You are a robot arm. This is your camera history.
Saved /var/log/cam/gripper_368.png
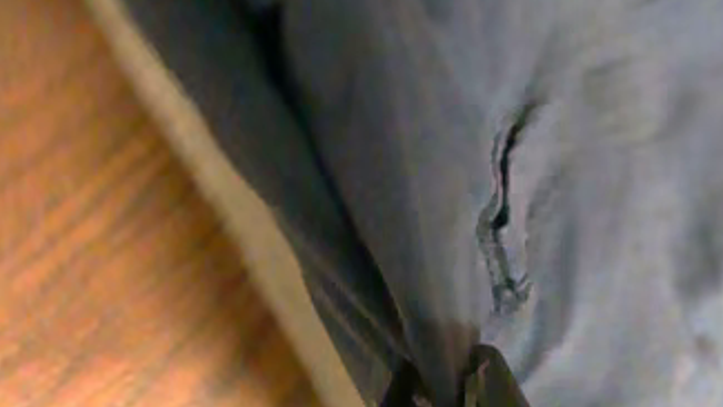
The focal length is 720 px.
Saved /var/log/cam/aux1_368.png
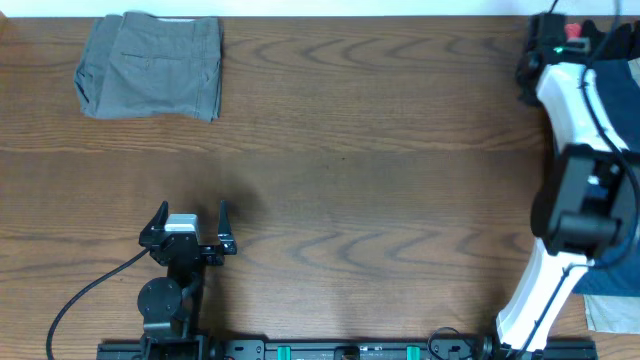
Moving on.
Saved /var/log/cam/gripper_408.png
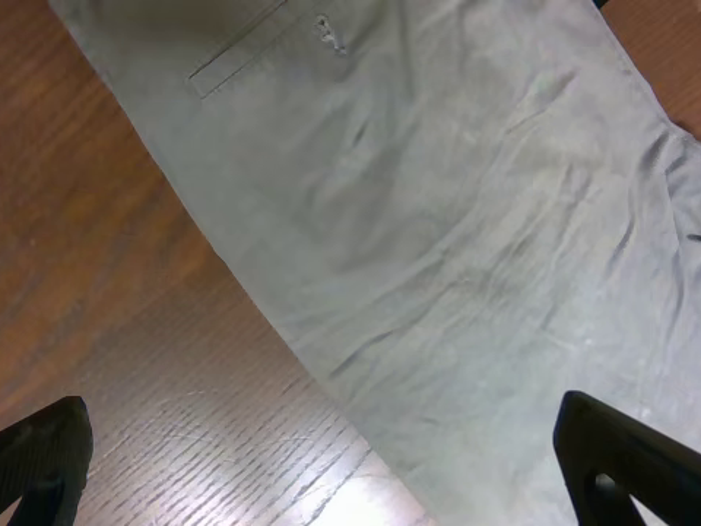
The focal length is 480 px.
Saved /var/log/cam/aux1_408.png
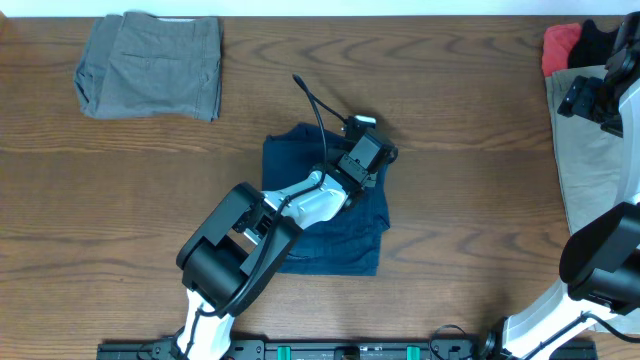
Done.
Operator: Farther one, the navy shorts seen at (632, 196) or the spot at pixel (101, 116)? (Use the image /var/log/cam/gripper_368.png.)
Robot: The navy shorts seen at (632, 196).
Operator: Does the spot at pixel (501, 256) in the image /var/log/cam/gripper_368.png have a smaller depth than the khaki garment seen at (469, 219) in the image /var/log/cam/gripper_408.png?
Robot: Yes.
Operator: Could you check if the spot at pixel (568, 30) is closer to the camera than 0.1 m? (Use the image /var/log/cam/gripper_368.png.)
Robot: No.
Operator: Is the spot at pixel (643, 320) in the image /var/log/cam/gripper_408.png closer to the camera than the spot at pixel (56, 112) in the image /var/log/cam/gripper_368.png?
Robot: No.
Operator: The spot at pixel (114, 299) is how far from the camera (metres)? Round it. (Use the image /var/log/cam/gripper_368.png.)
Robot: 0.19 m.
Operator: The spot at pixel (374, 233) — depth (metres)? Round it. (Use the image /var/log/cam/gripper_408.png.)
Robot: 0.25 m.
